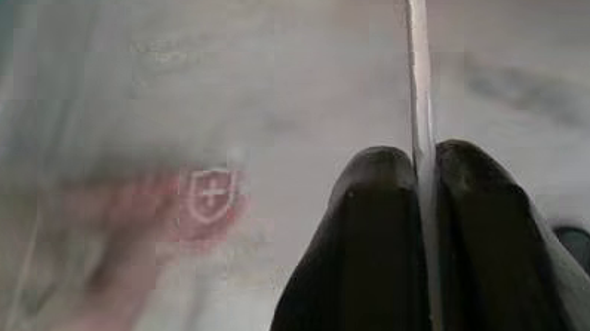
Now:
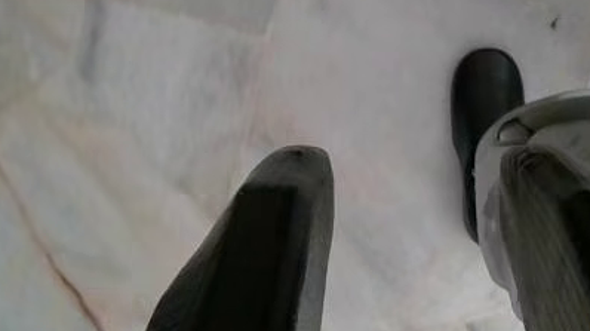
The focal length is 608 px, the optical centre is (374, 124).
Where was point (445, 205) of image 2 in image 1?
out of view
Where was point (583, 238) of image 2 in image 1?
on the gripper
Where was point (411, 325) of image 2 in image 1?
out of view
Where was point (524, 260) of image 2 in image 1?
on the gripper
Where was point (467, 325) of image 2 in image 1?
out of view
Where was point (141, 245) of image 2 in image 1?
out of view
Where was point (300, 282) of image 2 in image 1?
on the gripper
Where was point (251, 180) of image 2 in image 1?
on the gripper
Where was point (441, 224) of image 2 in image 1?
out of view
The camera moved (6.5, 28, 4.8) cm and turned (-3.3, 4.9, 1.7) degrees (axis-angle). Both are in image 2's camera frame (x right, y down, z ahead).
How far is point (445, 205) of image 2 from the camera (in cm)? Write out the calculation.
Same point in image 1: out of view, so can't triangulate
Estimated depth ≈ 62.8 cm
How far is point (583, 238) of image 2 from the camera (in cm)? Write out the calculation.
Same point in image 1: it moves with the camera, so can't triangulate
Estimated depth ≈ 7.1 cm
